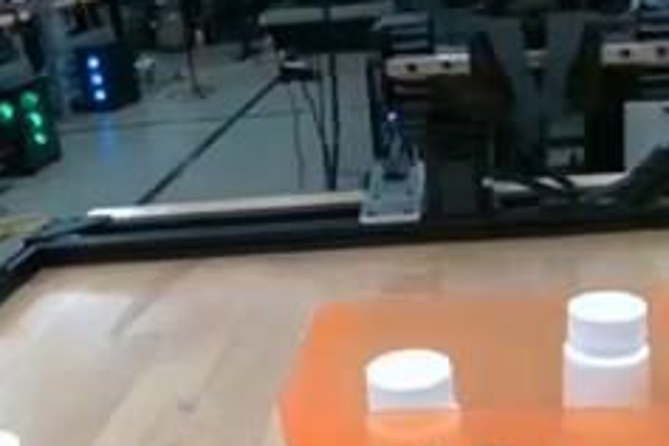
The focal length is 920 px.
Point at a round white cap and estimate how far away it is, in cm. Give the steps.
Location: (405, 374)
Endpoints: (368, 381), (453, 381)
Size in the image = 453 - 368 = 85 px
Real size: about 3.4 cm
Distance = focal length * real size / size in the image = 920 * 3.4 / 85 = 36.8 cm
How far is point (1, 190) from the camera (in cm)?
389.7
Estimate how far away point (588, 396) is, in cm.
39.2
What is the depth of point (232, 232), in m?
0.777
